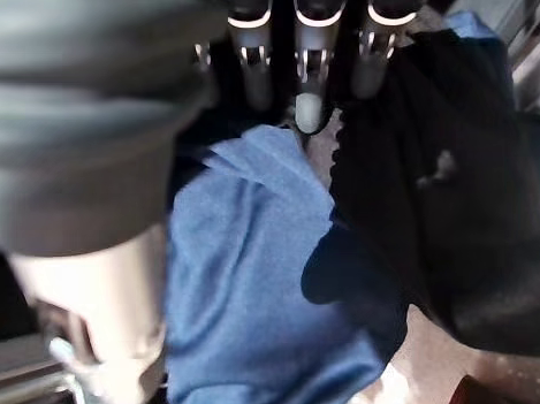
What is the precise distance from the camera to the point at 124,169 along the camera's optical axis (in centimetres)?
6.4

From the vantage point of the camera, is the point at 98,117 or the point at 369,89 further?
the point at 369,89

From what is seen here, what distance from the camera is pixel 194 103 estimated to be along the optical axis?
0.219ft

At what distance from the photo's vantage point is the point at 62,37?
46 mm

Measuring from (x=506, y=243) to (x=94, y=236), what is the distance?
0.13 meters

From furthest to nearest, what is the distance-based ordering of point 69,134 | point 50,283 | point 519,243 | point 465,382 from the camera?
point 465,382 > point 519,243 > point 50,283 > point 69,134

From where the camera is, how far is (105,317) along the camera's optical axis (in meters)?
0.08

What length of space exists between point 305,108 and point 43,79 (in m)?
0.09

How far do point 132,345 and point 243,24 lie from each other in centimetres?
8.9

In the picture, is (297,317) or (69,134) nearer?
(69,134)

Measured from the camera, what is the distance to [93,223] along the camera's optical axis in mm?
69

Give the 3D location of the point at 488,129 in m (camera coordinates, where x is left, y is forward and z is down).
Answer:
(-0.076, 0.127, -0.025)

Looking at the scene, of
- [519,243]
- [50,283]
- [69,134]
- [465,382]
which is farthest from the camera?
[465,382]

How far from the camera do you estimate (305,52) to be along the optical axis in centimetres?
10.5

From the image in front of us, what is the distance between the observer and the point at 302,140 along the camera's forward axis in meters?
0.14

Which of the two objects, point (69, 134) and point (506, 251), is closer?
point (69, 134)

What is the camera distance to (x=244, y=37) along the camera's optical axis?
103 millimetres

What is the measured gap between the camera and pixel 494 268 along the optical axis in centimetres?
12.8

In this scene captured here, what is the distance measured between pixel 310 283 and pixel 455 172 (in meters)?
0.07

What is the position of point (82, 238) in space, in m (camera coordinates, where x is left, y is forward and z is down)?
(0.036, 0.070, 0.007)

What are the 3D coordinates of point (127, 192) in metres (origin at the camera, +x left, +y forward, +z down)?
(0.027, 0.068, -0.002)

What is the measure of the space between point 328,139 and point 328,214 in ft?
0.10
